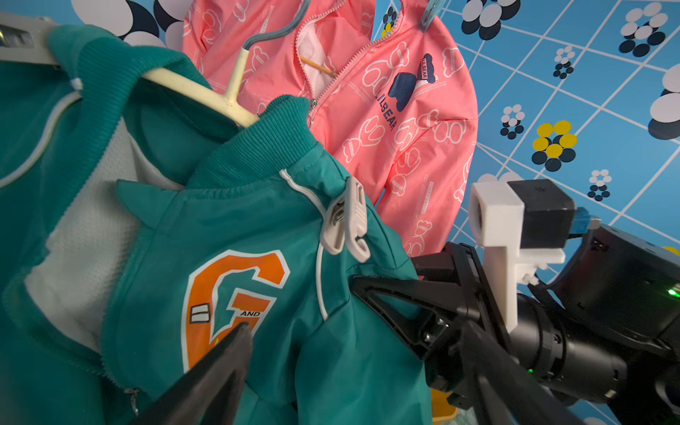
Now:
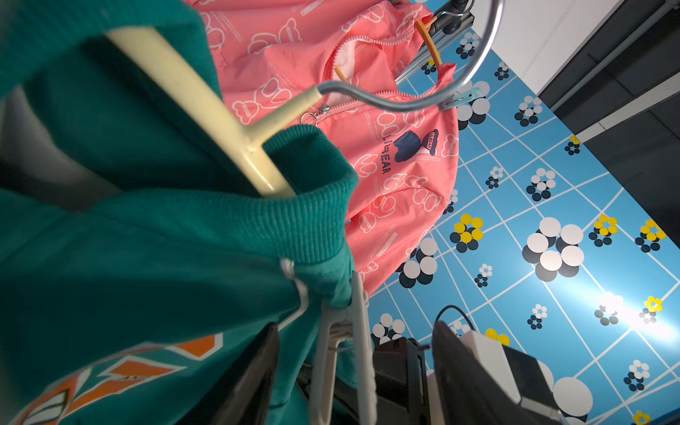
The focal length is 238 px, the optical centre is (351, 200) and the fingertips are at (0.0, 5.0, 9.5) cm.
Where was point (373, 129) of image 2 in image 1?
[363, 94]
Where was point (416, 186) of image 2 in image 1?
[432, 123]
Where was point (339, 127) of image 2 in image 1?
[333, 111]
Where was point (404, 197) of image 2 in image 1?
[426, 142]
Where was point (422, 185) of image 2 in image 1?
[437, 119]
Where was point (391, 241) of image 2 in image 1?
[430, 191]
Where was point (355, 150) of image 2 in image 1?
[355, 124]
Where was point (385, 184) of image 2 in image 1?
[395, 139]
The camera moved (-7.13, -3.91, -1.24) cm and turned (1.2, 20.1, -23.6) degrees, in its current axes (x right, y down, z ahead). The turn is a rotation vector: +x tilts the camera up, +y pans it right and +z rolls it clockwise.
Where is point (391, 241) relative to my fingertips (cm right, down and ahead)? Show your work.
In image 1: (430, 191)
Lens distortion: small
With the camera's turn undone = (430, 191) rotated by (-1.2, -20.1, 23.6) degrees = (342, 210)
Parallax in x = 342 - 391 = -49 px
Pixels from centre = 342 - 351 = -9 px
Depth = (focal length × move right - pixels from centre × move ahead) / parallax = (238 × (-7.13) - (-9) × (-1.24)) / (-49) = (-1696.94 - 11.16) / (-49) = -1708.1 / (-49) = 34.9 cm
Right of the camera ≈ 5.9 cm
Down from the camera ≈ 5.6 cm
Offset = (right, down, depth) - fingertips = (5.9, 5.6, 34.9) - (0.0, 5.0, 9.5) = (5.9, 0.6, 25.4) cm
Would the fingertips close on that exact spot? no
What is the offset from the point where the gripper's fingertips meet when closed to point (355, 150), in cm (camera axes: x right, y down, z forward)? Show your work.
In image 1: (355, 124)
Lens distortion: small
With the camera's turn undone = (355, 124) rotated by (-1.2, -20.1, 23.6) degrees = (302, 118)
Parallax in x = 302 - 355 = -53 px
Pixels from centre = 302 - 351 = -49 px
Depth = (focal length × move right - pixels from centre × move ahead) / parallax = (238 × (-7.13) - (-49) × (-1.24)) / (-53) = (-1696.94 - 60.76) / (-53) = -1757.7 / (-53) = 33.2 cm
Right of the camera ≈ 0.5 cm
Down from the camera ≈ -6.4 cm
Offset = (right, down, depth) - fingertips = (0.5, -6.4, 33.2) - (0.0, 5.0, 9.5) = (0.5, -11.4, 23.7) cm
Would the fingertips close on that exact spot? no
